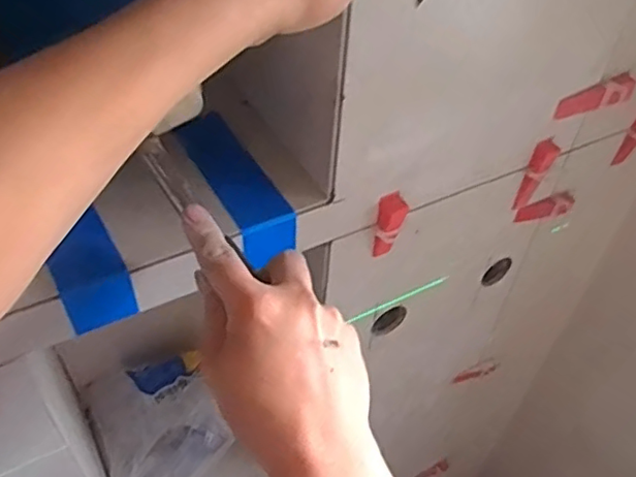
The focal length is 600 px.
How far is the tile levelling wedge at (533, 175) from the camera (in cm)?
58.6
